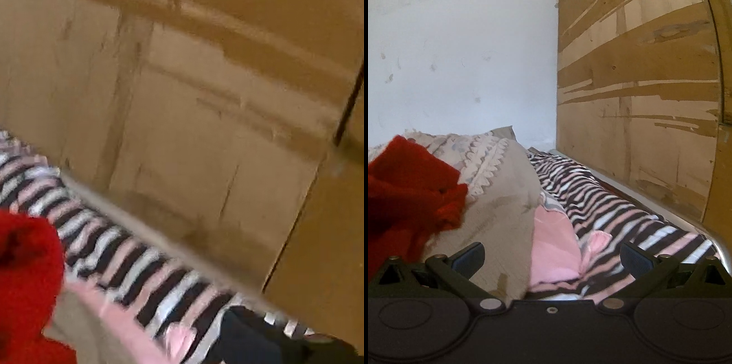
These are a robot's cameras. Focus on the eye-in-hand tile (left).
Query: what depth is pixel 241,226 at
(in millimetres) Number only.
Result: 794
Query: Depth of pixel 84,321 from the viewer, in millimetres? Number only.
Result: 373
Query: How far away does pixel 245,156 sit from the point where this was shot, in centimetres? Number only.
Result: 78.7
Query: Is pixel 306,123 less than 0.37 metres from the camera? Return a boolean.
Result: False
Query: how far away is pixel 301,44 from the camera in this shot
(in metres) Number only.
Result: 0.727
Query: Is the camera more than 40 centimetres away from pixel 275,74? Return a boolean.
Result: True
